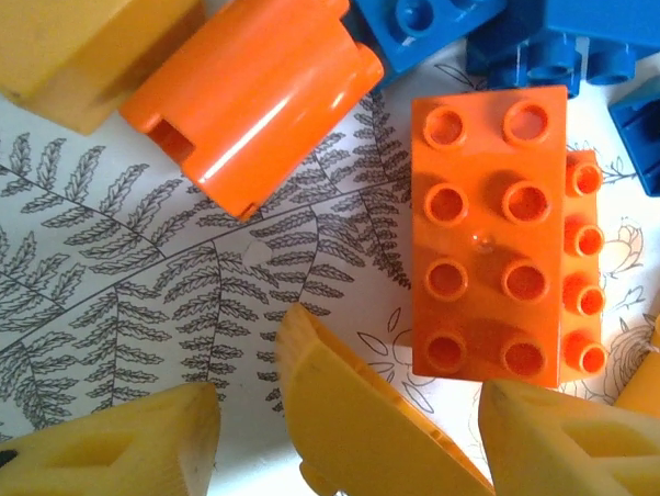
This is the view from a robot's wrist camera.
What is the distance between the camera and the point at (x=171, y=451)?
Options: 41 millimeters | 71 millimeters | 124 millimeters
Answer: 71 millimeters
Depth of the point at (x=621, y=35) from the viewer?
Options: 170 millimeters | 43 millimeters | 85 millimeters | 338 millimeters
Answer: 85 millimeters
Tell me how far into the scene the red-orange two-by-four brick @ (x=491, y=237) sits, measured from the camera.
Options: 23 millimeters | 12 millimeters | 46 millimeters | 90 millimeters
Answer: 90 millimeters
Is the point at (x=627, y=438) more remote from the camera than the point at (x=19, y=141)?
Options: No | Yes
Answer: No
